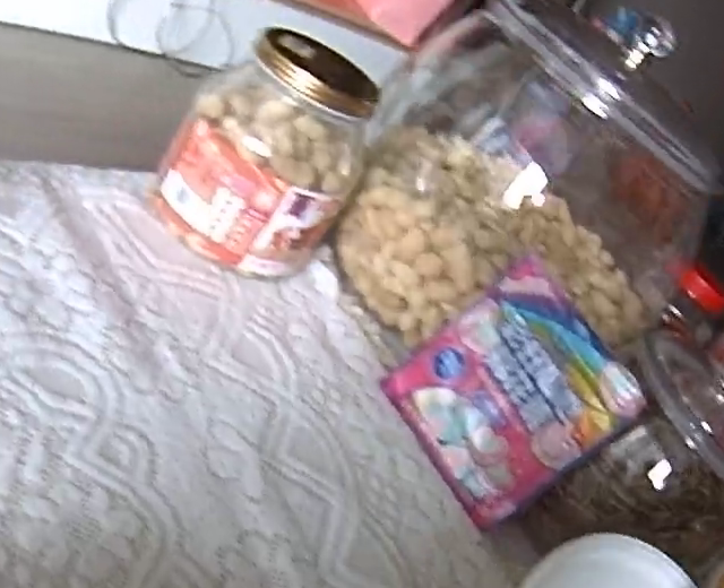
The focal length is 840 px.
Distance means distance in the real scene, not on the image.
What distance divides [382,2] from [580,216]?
6.023ft

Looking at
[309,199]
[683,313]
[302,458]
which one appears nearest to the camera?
[302,458]

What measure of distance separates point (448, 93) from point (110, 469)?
0.347m

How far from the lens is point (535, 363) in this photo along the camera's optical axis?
0.521 meters

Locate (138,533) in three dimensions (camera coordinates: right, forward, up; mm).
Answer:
(-101, 365, -109)

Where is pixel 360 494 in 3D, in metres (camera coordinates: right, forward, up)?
(0.000, 0.479, -0.114)

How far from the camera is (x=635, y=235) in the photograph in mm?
598

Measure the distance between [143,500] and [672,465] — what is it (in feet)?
1.028

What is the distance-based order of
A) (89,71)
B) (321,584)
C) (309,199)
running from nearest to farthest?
(321,584) < (309,199) < (89,71)

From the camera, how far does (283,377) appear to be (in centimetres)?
51.7

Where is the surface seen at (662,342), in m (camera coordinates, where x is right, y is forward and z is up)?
(0.200, 0.537, -0.024)

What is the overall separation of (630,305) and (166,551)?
1.281 ft

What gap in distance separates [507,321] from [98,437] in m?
0.268

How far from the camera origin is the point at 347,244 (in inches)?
24.54

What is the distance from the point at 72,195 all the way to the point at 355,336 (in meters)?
0.217

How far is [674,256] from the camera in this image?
62.2 cm

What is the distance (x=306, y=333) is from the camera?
22.35 inches

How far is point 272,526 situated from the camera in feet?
1.375

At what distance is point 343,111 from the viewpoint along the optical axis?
1.777ft

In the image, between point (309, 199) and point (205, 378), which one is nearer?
point (205, 378)

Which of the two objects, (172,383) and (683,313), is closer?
(172,383)

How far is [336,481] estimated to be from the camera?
18.73 inches
